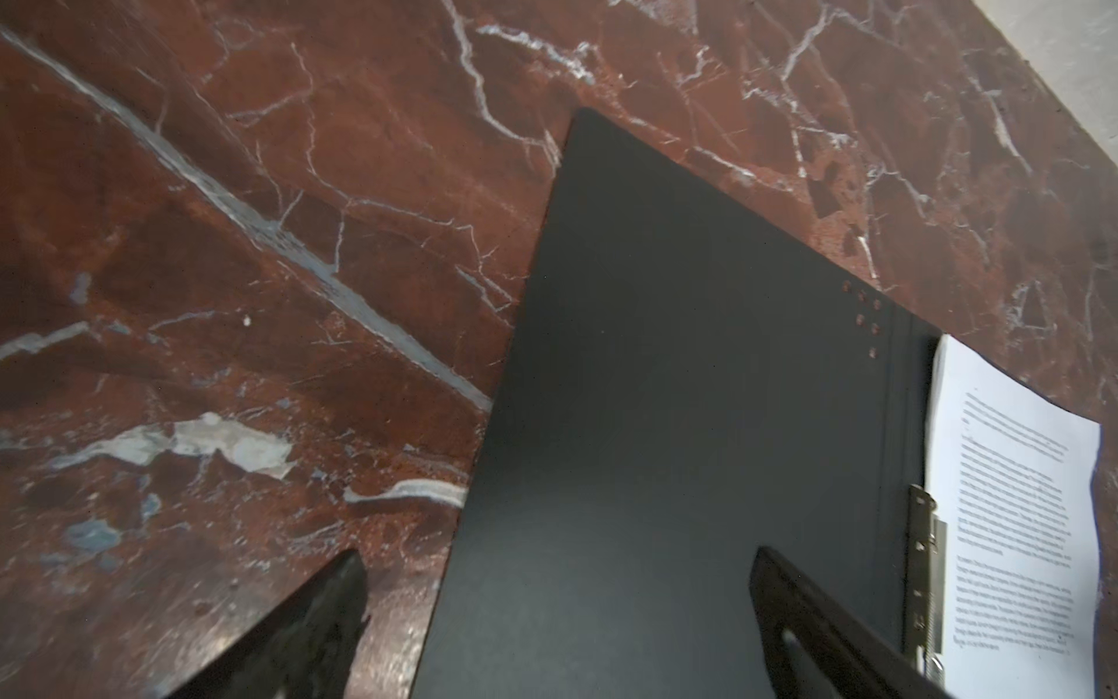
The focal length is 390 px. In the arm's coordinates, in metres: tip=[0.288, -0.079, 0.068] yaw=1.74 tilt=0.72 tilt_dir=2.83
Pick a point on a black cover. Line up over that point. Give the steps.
Black cover: pixel (704, 426)
Where the gripper would land: (496, 520)
Error right in the picture ~ 0.098 m
Error up in the picture ~ 0.030 m
Picture right, in the arm's axes = (cos(yaw), sin(yaw)) = (cos(1.74), sin(1.74)) = (-0.168, 0.986)
Picture up, in the arm's axes = (-sin(yaw), cos(yaw)) = (-0.986, -0.168)
Move = error right * picture right + error up * picture up = 0.098 * (-0.168, 0.986) + 0.030 * (-0.986, -0.168) = (-0.046, 0.092) m
Target = tip + move = (0.288, -0.079) + (-0.046, 0.092) = (0.242, 0.013) m
Distance to move = sqrt((-0.046)**2 + 0.092**2) = 0.103 m
Lined up already (within 0.02 m)? 0.103 >= 0.02, so no
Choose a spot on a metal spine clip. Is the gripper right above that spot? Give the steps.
Metal spine clip: pixel (926, 525)
Where the gripper would land: (496, 520)
Error right in the picture ~ 0.255 m
Error up in the picture ~ -0.026 m
Picture right, in the arm's axes = (cos(yaw), sin(yaw)) = (cos(1.74), sin(1.74)) = (-0.168, 0.986)
Picture up, in the arm's axes = (-sin(yaw), cos(yaw)) = (-0.986, -0.168)
Move = error right * picture right + error up * picture up = 0.255 * (-0.168, 0.986) + (-0.026) * (-0.986, -0.168) = (-0.017, 0.256) m
Target = tip + move = (0.288, -0.079) + (-0.017, 0.256) = (0.271, 0.177) m
Distance to move = sqrt((-0.017)**2 + 0.256**2) = 0.257 m
Lined up (within 0.02 m)? 0.257 >= 0.02, so no
